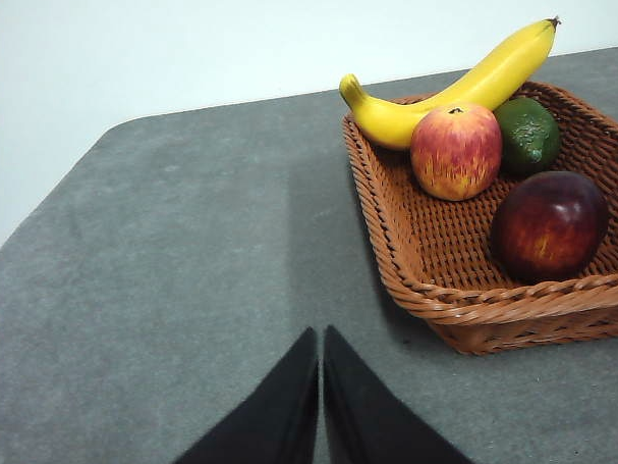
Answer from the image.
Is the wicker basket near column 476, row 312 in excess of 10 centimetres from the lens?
Yes
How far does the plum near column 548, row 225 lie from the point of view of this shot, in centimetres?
About 25.3 centimetres
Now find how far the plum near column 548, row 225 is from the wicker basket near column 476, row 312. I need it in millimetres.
About 85 millimetres
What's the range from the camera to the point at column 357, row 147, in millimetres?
About 368 millimetres
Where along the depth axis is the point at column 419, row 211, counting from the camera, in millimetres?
About 368 millimetres
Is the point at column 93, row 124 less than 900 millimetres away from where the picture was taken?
Yes
